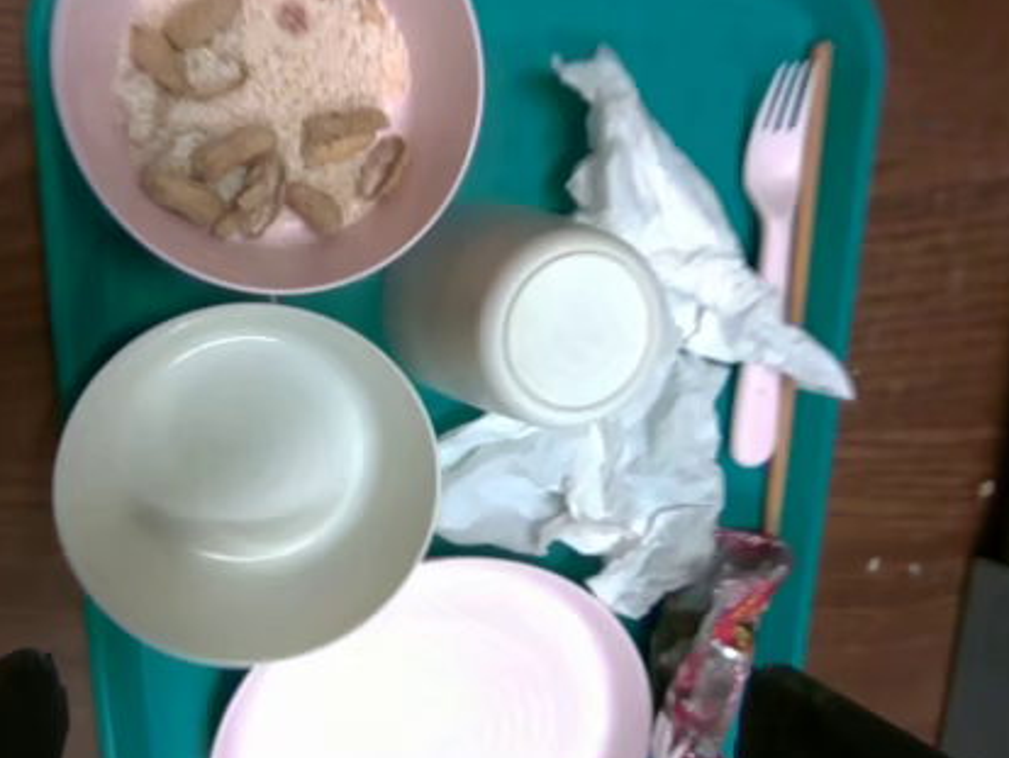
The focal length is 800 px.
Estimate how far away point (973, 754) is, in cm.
40.1
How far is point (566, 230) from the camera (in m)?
0.22
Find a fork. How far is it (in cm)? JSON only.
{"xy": [773, 157], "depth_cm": 30.5}
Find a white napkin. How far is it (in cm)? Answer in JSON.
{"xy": [605, 486], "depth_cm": 30.9}
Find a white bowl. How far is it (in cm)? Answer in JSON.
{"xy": [247, 471], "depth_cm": 29.0}
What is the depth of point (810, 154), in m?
0.31
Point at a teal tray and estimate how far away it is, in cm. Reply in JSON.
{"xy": [703, 28], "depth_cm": 29.0}
